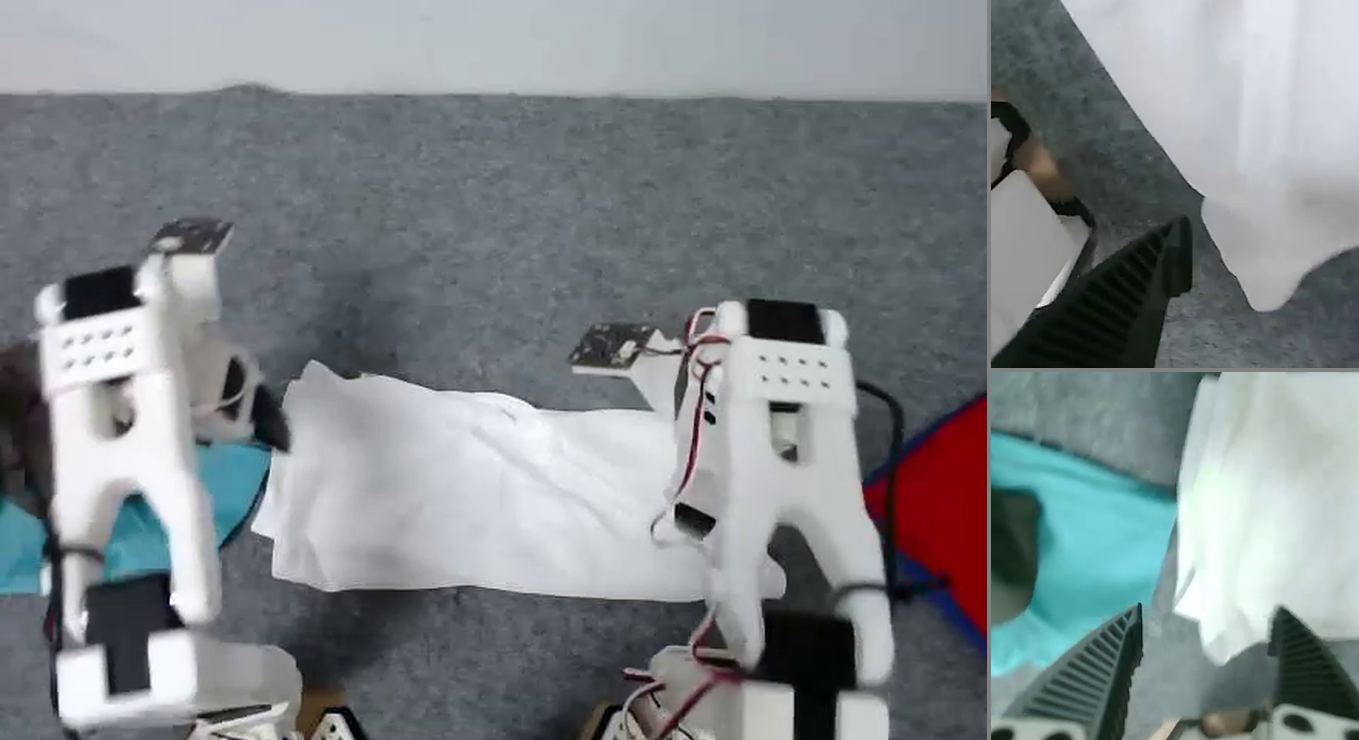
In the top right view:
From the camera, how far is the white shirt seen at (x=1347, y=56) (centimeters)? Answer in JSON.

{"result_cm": 15.3}

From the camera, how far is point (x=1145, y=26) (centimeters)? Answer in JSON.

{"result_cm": 16.9}

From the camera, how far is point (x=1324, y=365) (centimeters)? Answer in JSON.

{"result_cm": 24.3}

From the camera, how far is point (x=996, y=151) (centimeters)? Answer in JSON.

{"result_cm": 21.4}

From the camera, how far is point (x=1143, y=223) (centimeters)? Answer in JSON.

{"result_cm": 22.3}

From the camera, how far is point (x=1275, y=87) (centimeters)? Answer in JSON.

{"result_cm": 16.7}

